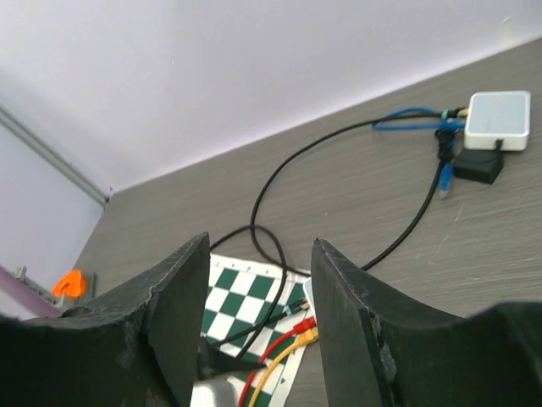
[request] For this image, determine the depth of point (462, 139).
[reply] The depth is 20.8 in.
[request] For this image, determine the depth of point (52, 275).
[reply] The depth is 35.9 in.
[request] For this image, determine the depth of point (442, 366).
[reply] The depth is 1.8 in.
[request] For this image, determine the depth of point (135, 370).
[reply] The depth is 2.6 in.
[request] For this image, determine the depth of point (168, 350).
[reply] The depth is 3.5 in.
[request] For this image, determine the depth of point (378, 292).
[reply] The depth is 3.5 in.
